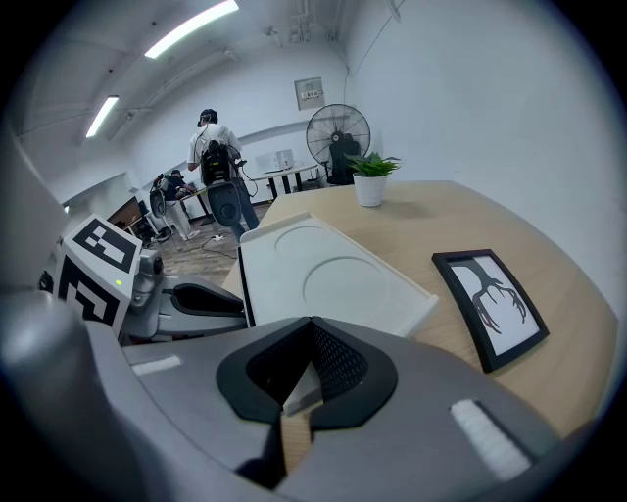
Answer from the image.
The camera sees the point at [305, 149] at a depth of 2468 mm.
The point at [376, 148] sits 1605 mm from the camera.
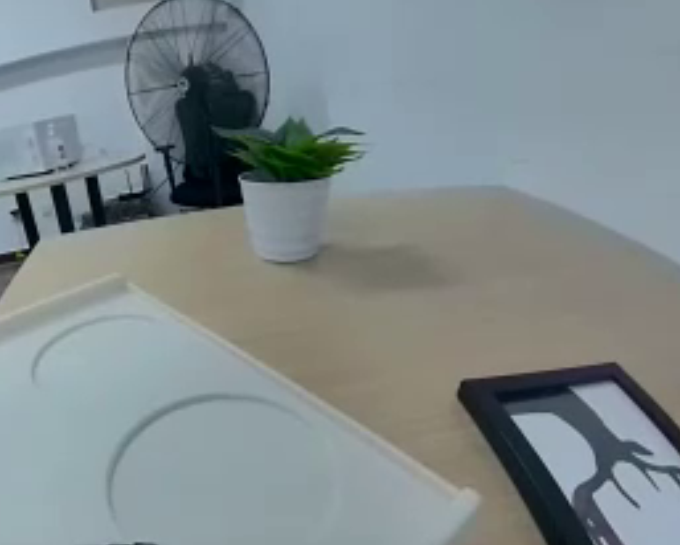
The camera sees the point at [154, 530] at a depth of 97 mm.
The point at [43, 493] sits 96 mm from the camera.
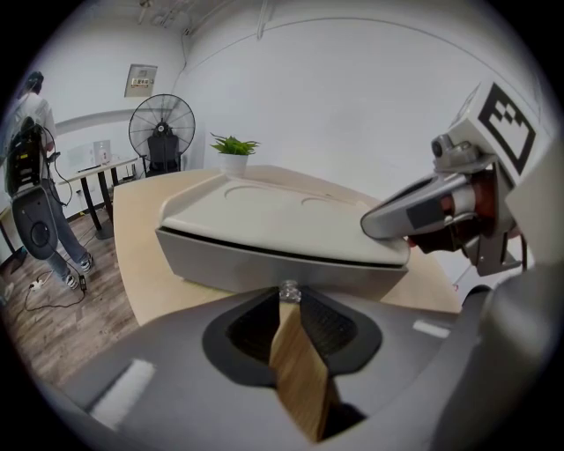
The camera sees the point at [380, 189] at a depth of 737 mm.
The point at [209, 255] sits 109 mm from the camera.
